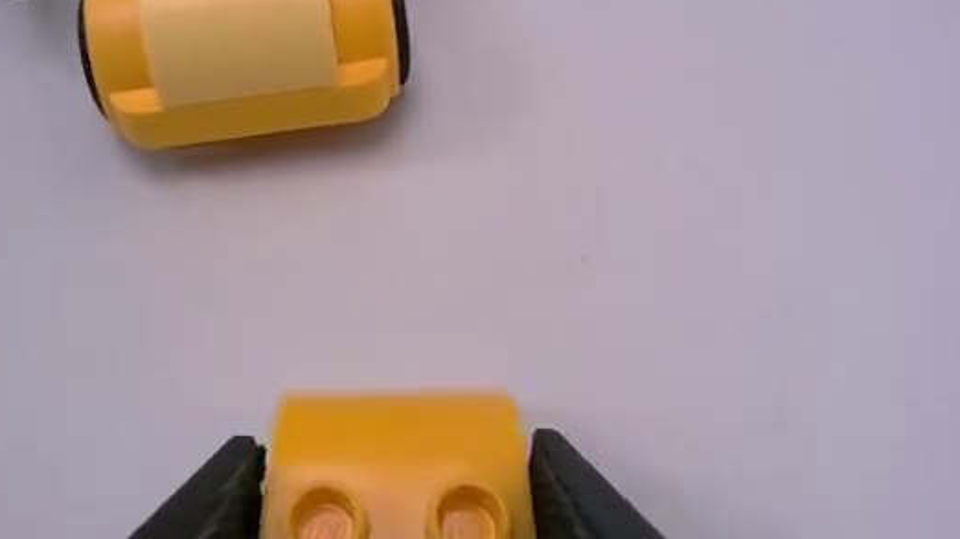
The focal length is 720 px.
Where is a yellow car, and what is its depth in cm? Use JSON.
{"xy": [245, 15], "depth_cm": 12.3}
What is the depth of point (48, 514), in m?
0.105
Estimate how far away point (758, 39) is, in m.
0.167
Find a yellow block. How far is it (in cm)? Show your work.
Location: (396, 536)
Endpoints: (263, 517), (532, 517)
Apparent size = 532 - 263 = 269 px
Actual size ≈ 3.1 cm
Depth = focal length × actual size / apparent size = 720 × 3.1 / 269 = 8.3 cm
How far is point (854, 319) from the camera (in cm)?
12.1
